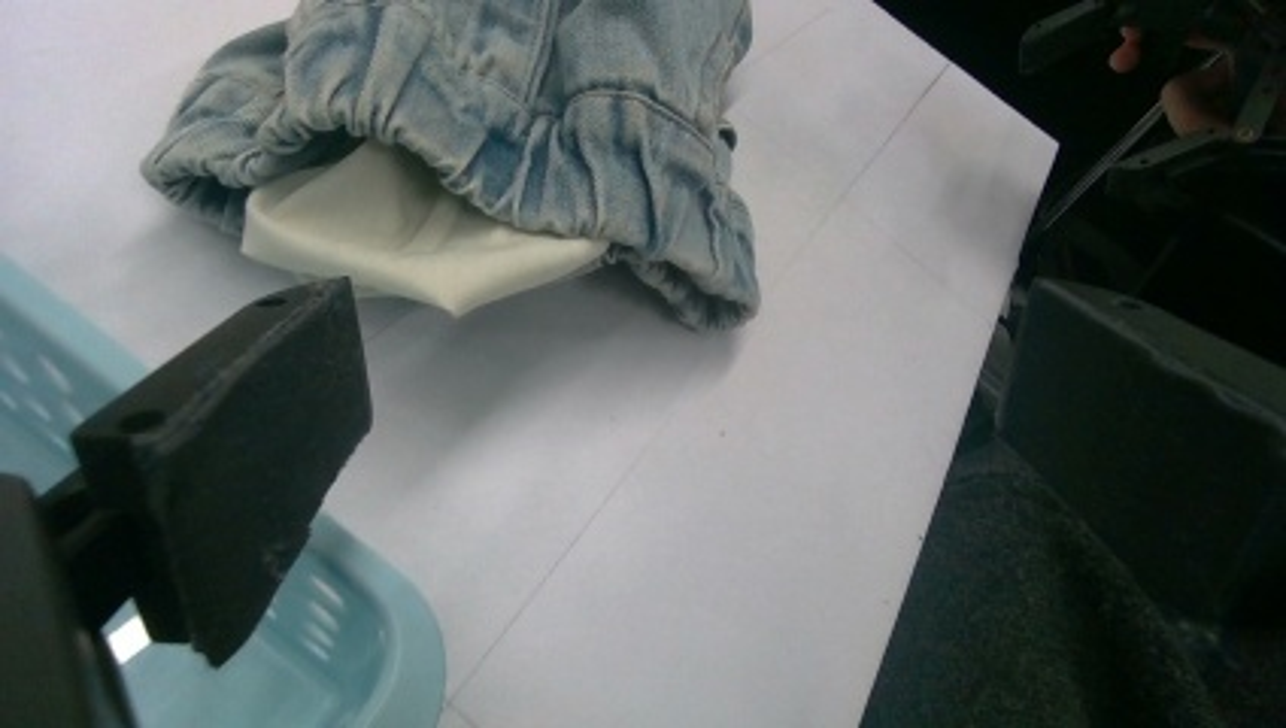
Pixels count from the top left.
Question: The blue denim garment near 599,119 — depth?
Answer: about 19.2 cm

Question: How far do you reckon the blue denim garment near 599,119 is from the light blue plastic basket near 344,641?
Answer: about 14.9 cm

